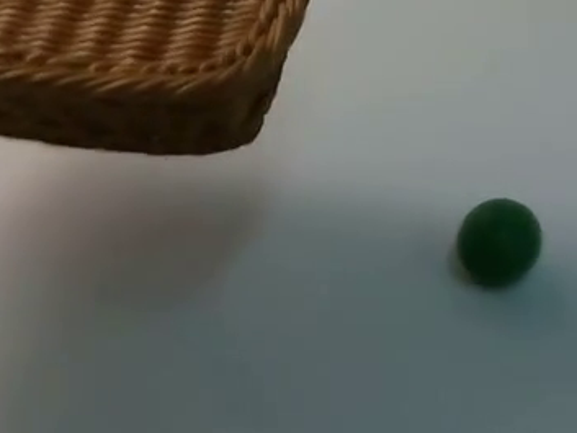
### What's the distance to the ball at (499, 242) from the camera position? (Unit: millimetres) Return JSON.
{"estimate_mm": 491}

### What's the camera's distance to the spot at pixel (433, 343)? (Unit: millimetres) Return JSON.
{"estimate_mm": 492}

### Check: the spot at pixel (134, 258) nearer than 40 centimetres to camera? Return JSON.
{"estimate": false}

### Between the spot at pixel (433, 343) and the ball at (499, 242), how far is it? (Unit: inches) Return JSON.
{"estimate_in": 2.3}

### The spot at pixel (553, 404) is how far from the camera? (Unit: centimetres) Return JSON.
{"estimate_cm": 46.3}

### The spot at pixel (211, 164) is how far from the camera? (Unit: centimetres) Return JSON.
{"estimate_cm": 59.4}

